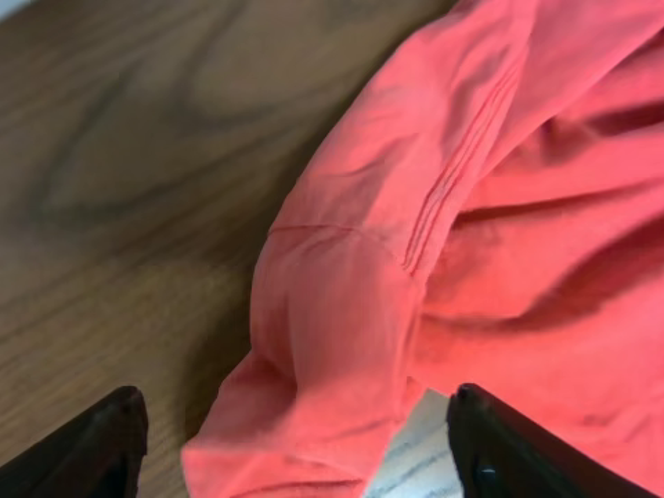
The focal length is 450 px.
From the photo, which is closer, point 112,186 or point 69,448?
point 69,448

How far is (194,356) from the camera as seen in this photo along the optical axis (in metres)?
0.21

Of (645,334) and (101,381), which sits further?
(645,334)

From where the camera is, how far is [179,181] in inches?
8.99

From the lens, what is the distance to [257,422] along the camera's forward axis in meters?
0.18

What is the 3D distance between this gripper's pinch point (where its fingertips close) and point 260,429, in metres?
0.09

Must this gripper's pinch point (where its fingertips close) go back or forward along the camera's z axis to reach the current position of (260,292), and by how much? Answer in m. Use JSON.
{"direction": "forward", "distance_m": 0.101}

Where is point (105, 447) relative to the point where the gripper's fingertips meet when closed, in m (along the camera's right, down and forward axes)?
(-0.031, 0.000, -0.021)

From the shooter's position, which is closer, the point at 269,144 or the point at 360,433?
the point at 360,433

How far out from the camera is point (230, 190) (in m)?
0.23

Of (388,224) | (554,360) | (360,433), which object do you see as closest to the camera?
(360,433)

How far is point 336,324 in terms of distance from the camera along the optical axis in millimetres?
180

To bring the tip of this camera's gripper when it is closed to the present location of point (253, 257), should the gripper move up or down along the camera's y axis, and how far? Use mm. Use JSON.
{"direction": "up", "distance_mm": 29}

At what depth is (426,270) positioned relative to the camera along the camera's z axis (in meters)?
0.20

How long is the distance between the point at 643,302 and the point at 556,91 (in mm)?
114

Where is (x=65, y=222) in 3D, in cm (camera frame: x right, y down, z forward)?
(-13.6, -1.4, 21.9)

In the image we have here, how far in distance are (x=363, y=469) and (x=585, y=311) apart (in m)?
0.13

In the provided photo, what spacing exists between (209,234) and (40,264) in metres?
0.09

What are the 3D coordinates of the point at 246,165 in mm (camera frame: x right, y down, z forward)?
(-45, -44, 233)

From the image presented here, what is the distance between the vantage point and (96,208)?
0.728 feet

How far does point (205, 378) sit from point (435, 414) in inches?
4.46

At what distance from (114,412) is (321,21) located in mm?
236

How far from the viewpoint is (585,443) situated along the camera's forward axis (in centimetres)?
22.5

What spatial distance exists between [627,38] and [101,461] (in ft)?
0.98

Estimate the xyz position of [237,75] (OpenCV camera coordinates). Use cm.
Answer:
(-5.2, -9.4, 24.1)

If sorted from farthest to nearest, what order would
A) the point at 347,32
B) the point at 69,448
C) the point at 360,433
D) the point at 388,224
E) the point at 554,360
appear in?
the point at 347,32 > the point at 554,360 > the point at 388,224 > the point at 360,433 > the point at 69,448

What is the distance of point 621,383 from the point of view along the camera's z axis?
0.23 m
